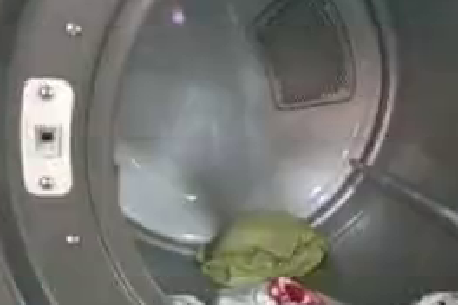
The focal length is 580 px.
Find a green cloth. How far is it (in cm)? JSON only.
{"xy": [268, 246], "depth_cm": 12.5}
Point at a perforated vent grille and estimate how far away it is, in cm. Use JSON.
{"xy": [302, 38], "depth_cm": 13.4}
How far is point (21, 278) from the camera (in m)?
0.055
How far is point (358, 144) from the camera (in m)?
0.137
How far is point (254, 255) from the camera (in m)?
0.126
